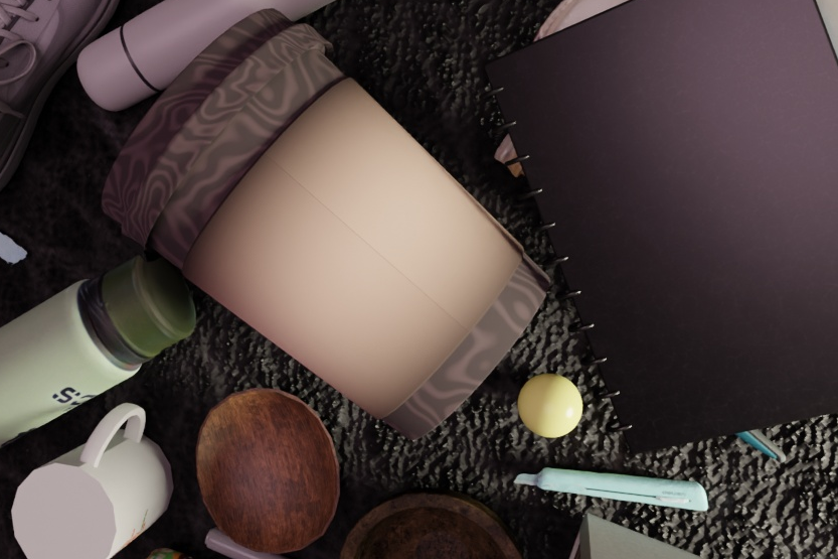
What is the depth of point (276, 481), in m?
0.63
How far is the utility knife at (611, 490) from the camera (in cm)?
59.2
